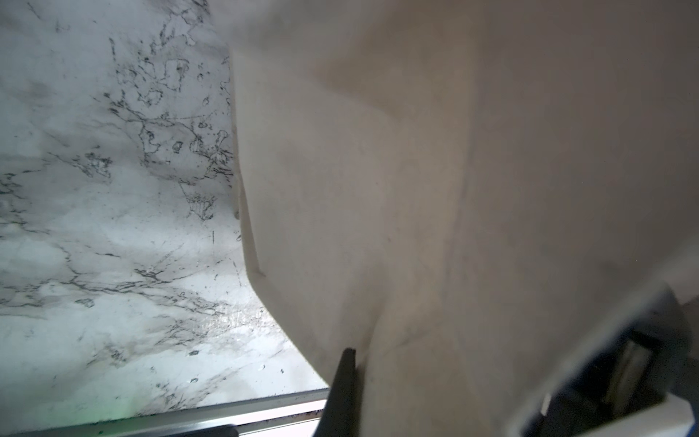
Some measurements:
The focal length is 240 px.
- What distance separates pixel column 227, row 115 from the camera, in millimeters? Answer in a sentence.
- From the viewpoint of this photo, pixel column 227, row 115 is 200 mm away.
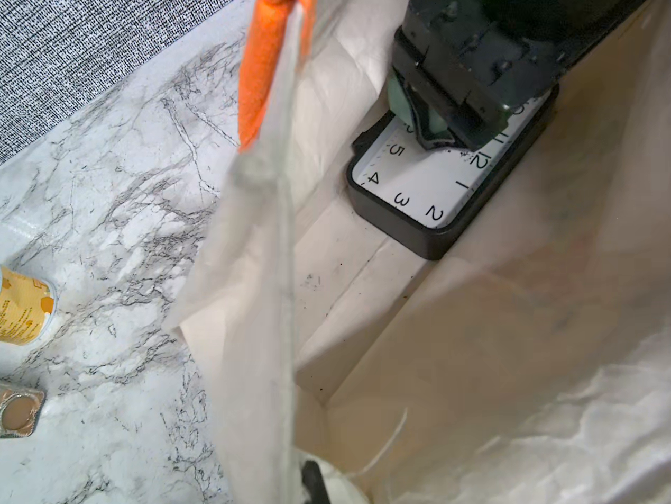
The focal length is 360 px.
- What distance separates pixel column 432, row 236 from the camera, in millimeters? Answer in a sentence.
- From the viewpoint of this photo, pixel column 432, row 236 is 263 mm away.
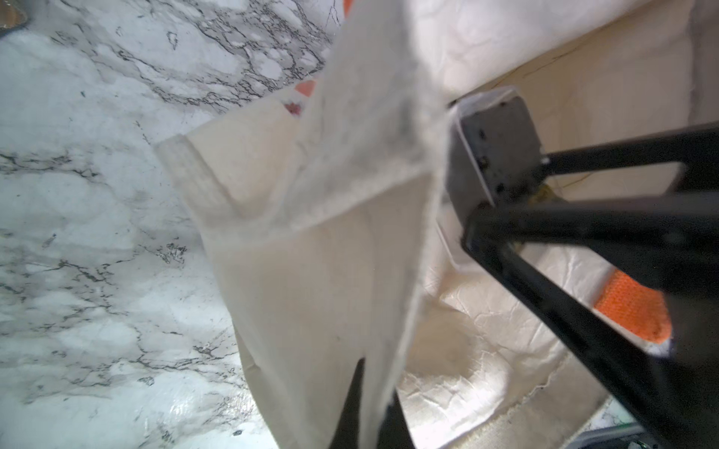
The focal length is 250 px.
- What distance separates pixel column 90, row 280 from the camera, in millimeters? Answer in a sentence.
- From the viewpoint of this photo, pixel column 90, row 280 is 188 mm away.
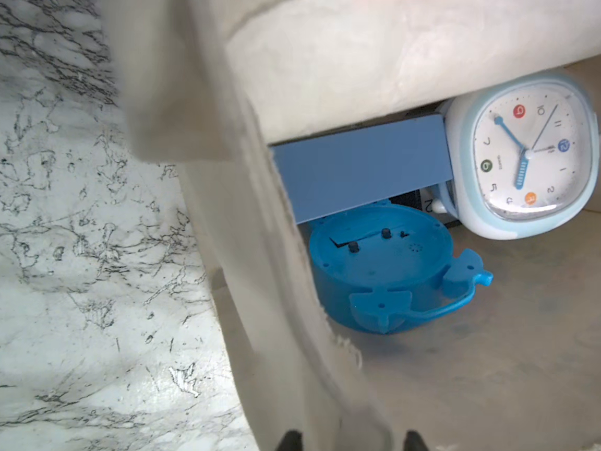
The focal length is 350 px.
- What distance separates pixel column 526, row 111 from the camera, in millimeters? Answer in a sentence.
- From the viewpoint of this photo, pixel column 526, row 111 is 202 mm away.
